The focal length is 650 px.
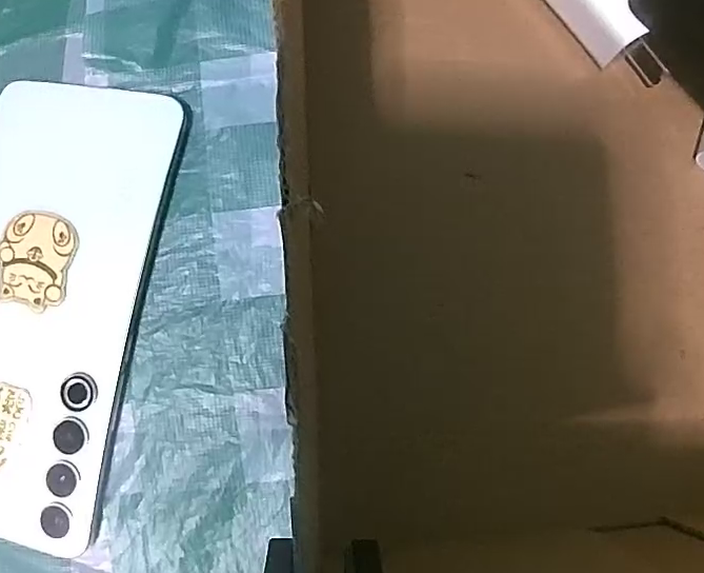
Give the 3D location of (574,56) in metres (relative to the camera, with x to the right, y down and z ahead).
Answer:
(0.084, -0.089, 0.225)

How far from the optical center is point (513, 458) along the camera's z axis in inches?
7.96

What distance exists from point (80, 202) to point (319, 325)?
9.1 cm

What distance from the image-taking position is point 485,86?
0.22 m

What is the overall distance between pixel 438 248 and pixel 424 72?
64 mm

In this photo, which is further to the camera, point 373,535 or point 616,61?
point 616,61

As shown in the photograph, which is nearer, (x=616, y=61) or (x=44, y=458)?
(x=44, y=458)

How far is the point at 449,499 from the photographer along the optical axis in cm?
19.8

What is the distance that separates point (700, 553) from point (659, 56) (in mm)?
172

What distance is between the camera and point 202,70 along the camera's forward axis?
21.6 cm

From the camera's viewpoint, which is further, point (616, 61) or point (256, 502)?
point (616, 61)

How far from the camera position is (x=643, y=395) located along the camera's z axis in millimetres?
209

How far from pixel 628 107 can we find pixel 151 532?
0.752 ft

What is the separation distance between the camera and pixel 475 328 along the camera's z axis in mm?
208

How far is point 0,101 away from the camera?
207 millimetres

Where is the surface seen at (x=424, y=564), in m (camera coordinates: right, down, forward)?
(0.022, 0.079, 0.173)

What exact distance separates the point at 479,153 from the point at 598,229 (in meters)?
0.05

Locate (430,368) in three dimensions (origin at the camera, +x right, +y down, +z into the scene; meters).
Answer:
(0.025, 0.026, 0.205)

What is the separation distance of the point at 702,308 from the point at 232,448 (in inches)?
6.93

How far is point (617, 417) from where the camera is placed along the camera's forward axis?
0.679ft

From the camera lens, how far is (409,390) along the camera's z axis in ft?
0.67
